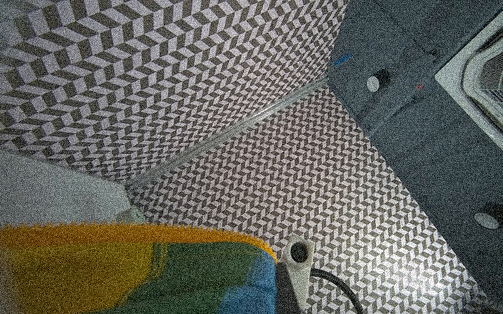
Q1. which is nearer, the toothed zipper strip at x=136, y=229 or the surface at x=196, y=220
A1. the toothed zipper strip at x=136, y=229

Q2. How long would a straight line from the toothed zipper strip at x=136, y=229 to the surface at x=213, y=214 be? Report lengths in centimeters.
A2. roughly 61.2 cm

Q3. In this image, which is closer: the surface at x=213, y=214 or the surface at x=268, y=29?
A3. the surface at x=268, y=29

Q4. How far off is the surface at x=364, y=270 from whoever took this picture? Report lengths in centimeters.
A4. roughly 61.4 cm

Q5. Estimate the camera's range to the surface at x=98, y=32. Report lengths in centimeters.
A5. roughly 31.3 cm

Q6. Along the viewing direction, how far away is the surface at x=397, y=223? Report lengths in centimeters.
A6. roughly 64.8 cm

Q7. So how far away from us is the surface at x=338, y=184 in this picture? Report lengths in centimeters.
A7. roughly 68.7 cm

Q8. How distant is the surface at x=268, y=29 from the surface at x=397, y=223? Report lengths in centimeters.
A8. roughly 73.3 cm

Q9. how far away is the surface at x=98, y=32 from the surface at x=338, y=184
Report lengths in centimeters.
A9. roughly 73.6 cm

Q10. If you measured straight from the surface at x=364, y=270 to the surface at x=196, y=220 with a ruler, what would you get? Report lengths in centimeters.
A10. roughly 61.9 cm

